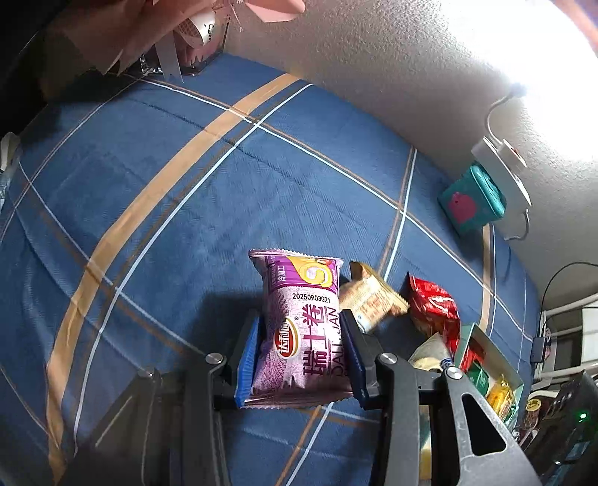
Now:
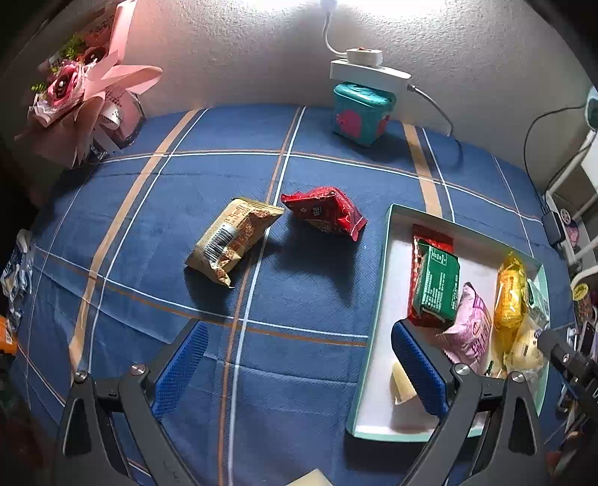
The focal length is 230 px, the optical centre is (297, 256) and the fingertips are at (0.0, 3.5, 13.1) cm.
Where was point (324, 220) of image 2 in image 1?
[429, 323]
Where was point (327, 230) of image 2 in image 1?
[423, 330]
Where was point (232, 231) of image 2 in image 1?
[368, 328]
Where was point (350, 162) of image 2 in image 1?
[448, 251]
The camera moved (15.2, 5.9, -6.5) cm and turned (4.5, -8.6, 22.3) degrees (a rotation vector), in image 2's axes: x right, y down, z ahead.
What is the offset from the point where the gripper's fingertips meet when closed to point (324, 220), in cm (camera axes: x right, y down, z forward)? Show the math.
Same point in image 1: (429, 323)
Lens distortion: too large to triangulate
Depth by eye ≈ 22.9 cm
Right of the camera = (x - centre x) * depth / focal length = (324 - 297) * 22.9 / 230 = 2.7 cm
Down from the camera = (y - centre y) * depth / focal length = (220 - 256) * 22.9 / 230 = -3.6 cm
Offset = (right, down, depth) - fingertips = (2.7, -3.6, 22.9) - (0.0, 3.5, 13.1) = (2.7, -7.1, 9.8) cm
Between the fingers? no
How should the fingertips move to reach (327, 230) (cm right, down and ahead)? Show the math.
Same point in image 1: (423, 330)
Lens distortion: too large to triangulate
Depth by eye ≈ 23.9 cm
Right of the camera = (x - centre x) * depth / focal length = (327 - 297) * 23.9 / 230 = 3.1 cm
Down from the camera = (y - centre y) * depth / focal length = (230 - 256) * 23.9 / 230 = -2.7 cm
Offset = (right, down, depth) - fingertips = (3.1, -2.7, 23.9) - (0.0, 3.5, 13.1) = (3.1, -6.2, 10.8) cm
Between the fingers? no
